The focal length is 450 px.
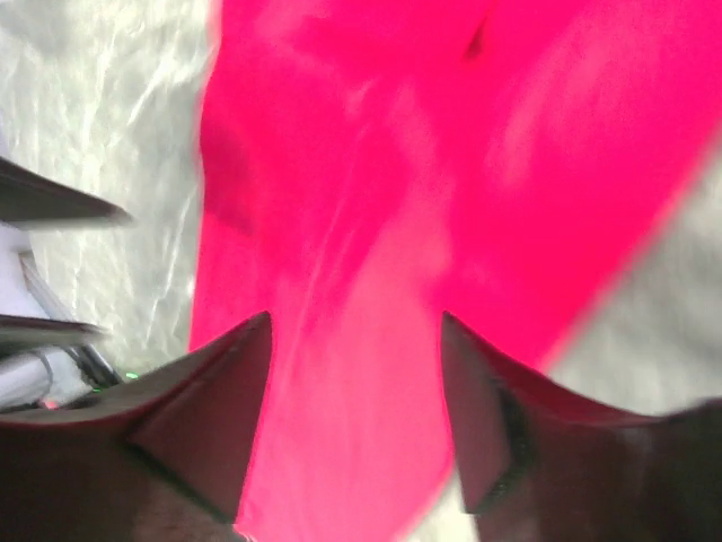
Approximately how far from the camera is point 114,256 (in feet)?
1.42

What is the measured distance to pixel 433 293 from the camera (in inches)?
7.98

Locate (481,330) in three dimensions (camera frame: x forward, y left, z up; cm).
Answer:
(19.5, -4.9, -2.7)

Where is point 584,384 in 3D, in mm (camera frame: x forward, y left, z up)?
(181, -89, -48)

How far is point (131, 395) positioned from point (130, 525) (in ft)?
0.07

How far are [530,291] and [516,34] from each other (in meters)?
0.09

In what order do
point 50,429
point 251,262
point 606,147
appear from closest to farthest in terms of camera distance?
point 50,429 < point 606,147 < point 251,262

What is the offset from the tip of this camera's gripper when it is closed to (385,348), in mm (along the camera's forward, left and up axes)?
(80, -13, -23)

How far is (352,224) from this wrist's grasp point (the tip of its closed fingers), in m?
0.08

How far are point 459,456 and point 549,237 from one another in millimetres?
88

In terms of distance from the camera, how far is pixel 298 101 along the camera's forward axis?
0.22 metres

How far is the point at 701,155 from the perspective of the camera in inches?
5.29

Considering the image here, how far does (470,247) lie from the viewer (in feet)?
0.61

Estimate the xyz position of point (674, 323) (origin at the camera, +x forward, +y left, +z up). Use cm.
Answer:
(15.5, -10.7, -1.9)

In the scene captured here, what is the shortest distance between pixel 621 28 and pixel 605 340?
0.11m

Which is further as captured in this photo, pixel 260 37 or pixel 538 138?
pixel 260 37

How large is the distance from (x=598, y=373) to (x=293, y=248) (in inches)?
6.32

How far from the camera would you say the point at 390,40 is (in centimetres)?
17.7

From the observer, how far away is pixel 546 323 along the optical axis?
18.0cm

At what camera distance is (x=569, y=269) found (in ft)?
0.55

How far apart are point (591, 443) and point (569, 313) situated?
138 millimetres

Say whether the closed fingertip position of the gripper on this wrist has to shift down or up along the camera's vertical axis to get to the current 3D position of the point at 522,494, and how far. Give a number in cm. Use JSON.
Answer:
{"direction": "down", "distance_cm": 1.7}

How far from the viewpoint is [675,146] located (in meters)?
0.14

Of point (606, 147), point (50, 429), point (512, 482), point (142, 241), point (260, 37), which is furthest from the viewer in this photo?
point (142, 241)

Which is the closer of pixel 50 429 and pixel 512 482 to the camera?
pixel 50 429

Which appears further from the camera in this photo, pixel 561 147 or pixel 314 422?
pixel 314 422

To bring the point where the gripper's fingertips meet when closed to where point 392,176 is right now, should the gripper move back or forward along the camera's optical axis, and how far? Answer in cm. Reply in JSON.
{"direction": "forward", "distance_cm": 4.5}
